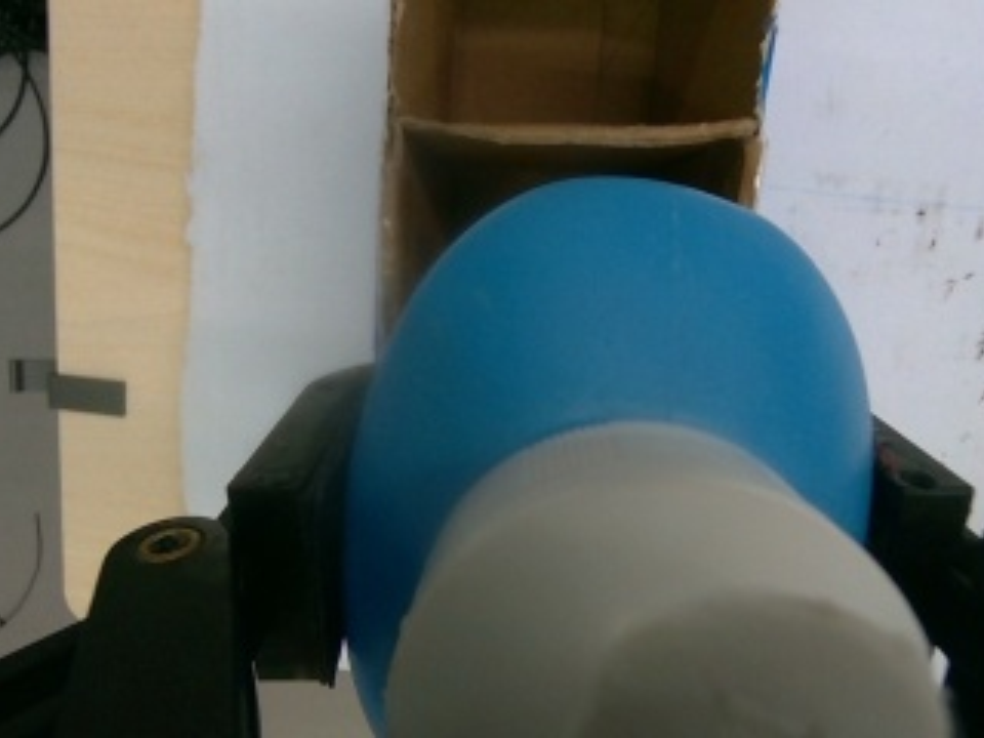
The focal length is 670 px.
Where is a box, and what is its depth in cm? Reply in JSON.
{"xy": [548, 90], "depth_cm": 32.5}
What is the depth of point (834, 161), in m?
0.333
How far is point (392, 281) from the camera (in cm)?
18.7
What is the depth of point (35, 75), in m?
0.969
